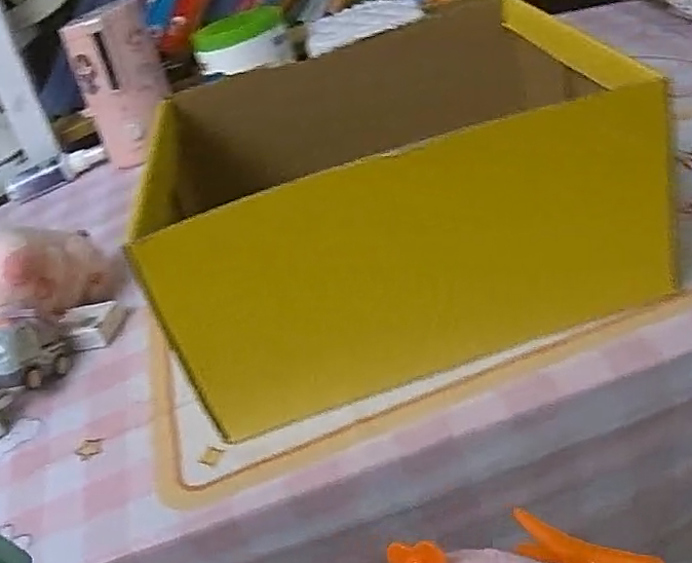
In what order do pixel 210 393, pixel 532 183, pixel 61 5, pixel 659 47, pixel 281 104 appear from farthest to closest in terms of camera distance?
1. pixel 61 5
2. pixel 659 47
3. pixel 281 104
4. pixel 210 393
5. pixel 532 183

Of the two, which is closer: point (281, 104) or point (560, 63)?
point (560, 63)

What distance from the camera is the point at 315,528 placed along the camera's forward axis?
0.344m

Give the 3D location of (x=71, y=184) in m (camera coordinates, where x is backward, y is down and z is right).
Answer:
(-0.803, -0.114, -0.301)

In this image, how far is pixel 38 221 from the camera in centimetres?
74.6

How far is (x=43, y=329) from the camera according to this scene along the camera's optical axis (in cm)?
47.2

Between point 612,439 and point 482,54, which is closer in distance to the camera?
point 612,439

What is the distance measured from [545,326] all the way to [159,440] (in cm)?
20.9

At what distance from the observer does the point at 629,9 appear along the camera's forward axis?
0.812m

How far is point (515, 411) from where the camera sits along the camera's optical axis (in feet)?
1.111

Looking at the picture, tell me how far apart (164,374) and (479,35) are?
0.302 m

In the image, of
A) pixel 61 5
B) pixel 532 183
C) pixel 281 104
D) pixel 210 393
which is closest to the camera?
pixel 532 183

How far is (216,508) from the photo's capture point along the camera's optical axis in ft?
1.121

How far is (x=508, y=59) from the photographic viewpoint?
20.31 inches

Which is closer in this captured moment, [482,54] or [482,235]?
[482,235]

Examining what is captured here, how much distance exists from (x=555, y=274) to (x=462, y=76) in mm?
218

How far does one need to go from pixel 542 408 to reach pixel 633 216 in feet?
0.331

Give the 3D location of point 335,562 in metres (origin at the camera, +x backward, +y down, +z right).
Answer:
(-0.354, 0.134, -0.007)

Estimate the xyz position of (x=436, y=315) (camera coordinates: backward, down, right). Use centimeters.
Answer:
(-35.6, 1.6, 4.2)

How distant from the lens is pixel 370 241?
329mm

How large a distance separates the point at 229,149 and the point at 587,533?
1.101 ft

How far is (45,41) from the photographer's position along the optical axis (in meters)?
0.844

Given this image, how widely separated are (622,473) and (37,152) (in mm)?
719
